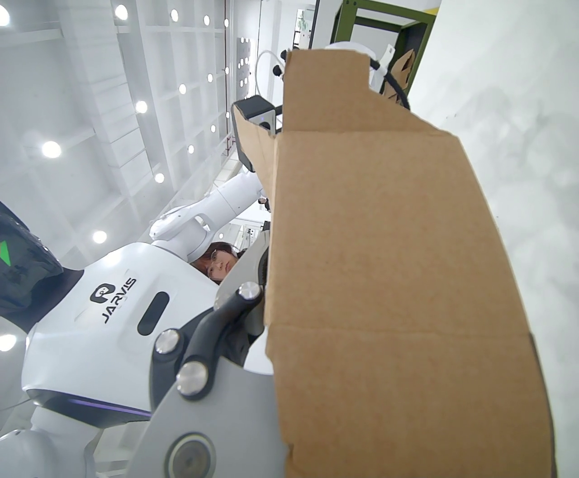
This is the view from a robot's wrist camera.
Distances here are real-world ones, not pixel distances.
how far between the point at (x=211, y=104) and the point at (x=89, y=238) around 15.2 ft
what depth is the point at (x=211, y=104) at around 20.0 ft
camera distance: the point at (x=51, y=246) less than the point at (x=160, y=56)? (Y/N) Y
What's the spatial distance between the point at (x=106, y=312) and the point at (x=51, y=246)? around 15.2 ft
